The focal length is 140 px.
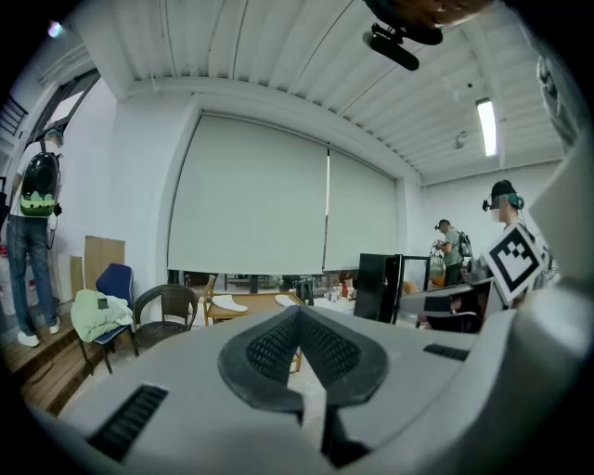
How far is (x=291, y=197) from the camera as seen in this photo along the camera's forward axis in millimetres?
1633

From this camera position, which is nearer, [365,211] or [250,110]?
[250,110]

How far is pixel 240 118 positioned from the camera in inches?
53.89

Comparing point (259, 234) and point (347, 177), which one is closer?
point (259, 234)

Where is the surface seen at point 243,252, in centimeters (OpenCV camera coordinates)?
(-55.2, 15.8, 140.6)

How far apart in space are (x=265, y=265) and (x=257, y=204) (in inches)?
26.61

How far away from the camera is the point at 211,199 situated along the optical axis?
4.215 feet

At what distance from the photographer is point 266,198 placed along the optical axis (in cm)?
151.6

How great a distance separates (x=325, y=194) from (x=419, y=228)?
256.5 centimetres

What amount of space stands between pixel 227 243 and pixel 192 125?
143.3cm

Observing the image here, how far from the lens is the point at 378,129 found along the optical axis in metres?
1.731

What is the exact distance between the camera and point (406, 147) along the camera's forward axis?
1943 mm

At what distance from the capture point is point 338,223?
189.8 cm

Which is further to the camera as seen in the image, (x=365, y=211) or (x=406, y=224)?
(x=406, y=224)

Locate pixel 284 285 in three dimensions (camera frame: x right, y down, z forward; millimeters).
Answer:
(-173, 680, 1935)

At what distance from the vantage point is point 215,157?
4.243 feet

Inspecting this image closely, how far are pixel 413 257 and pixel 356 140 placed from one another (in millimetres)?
1861

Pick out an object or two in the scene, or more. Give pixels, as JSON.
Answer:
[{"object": "backpack", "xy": [40, 178]}]
